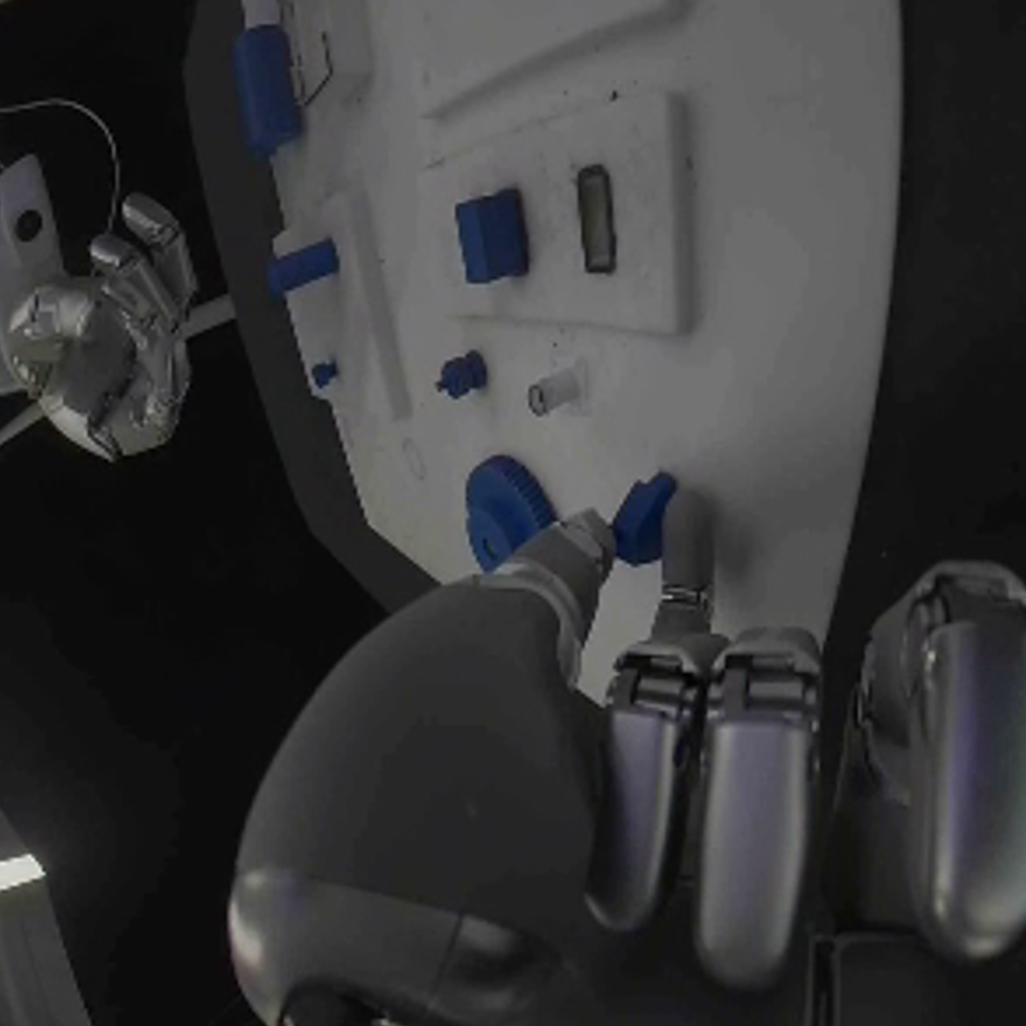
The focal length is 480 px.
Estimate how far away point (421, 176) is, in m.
0.161
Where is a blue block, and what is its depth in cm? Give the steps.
Pixel: (488, 232)
Endpoints: (486, 197), (499, 280)
Size in the image = √((499 - 486)² + (280 - 197)²) = 84 px
Real size ≈ 2.2 cm
Depth = focal length · real size / size in the image = 480 · 2.2 / 84 = 12.6 cm
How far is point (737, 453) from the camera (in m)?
0.134
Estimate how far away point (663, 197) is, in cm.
10.7
